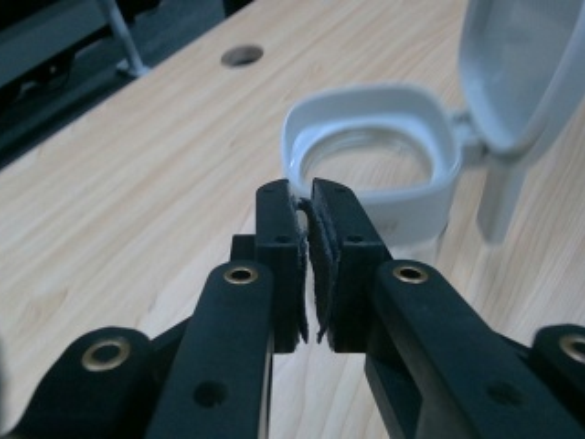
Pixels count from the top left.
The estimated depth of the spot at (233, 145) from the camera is 35 cm.
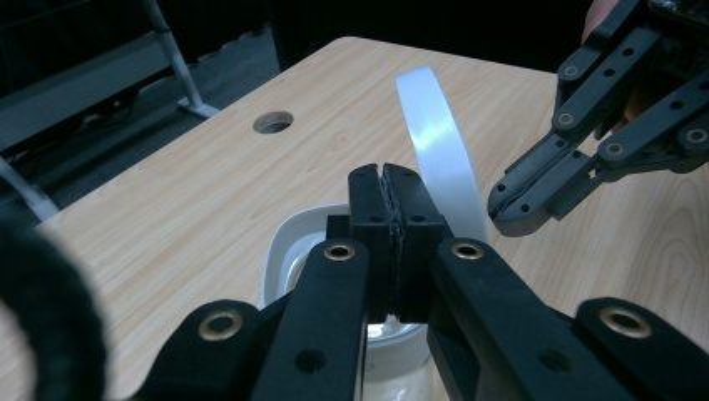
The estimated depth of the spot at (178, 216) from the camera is 34 cm.
